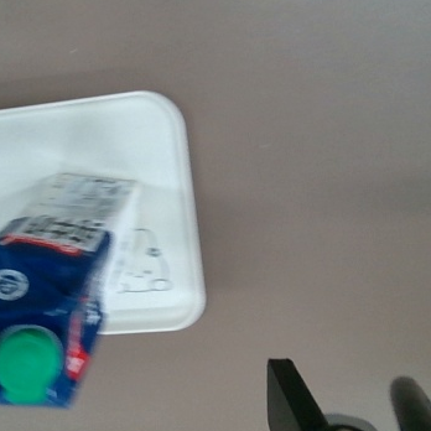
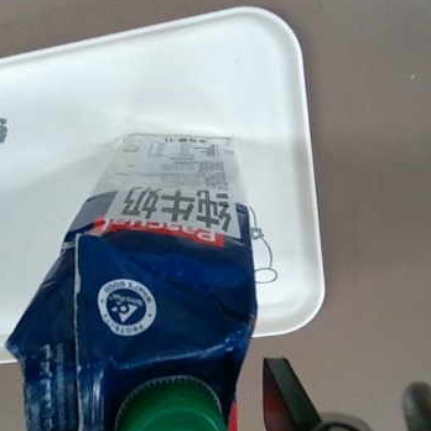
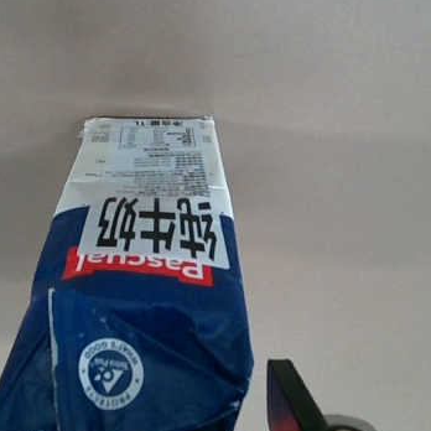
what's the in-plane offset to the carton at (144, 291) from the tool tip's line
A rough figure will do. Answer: Move the gripper 1cm right and 3cm up.
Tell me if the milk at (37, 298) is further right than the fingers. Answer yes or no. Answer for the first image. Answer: no
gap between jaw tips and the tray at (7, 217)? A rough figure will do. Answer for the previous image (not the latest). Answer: 20cm away.
